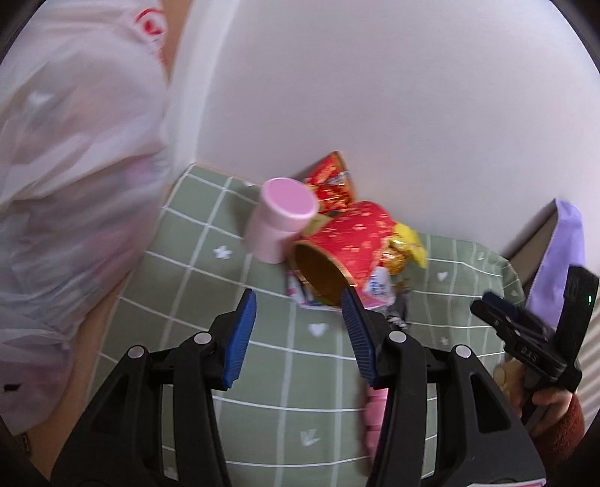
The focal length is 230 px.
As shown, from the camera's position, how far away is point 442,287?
0.920ft

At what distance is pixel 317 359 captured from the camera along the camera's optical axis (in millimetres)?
172

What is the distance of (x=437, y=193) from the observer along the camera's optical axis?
27.1 cm

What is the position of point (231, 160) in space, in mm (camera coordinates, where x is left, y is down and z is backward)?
(80, -96, -261)

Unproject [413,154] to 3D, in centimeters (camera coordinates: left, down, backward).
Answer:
(-14.0, -10.2, -23.7)

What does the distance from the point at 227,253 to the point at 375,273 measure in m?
0.156

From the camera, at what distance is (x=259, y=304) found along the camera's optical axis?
185 millimetres

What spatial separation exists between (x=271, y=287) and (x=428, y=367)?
0.153 meters

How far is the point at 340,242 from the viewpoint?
17.6 cm

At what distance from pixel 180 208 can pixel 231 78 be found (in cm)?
14.4

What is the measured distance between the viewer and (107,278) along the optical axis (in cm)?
11.8

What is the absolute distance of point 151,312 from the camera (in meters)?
0.143

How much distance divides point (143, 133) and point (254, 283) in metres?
0.147

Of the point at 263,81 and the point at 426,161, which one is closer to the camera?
the point at 263,81

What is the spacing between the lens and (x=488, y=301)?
16.9 cm

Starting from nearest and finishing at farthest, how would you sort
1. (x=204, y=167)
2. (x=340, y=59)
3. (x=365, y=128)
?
1. (x=340, y=59)
2. (x=365, y=128)
3. (x=204, y=167)

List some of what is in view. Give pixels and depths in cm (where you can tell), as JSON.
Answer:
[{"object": "red cup", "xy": [345, 247]}, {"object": "translucent white plastic bag", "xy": [71, 168]}, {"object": "yellow wrapper", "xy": [409, 243], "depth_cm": 26.5}, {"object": "pink cylinder", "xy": [279, 220], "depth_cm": 18.3}]

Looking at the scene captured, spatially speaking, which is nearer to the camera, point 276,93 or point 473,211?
point 276,93
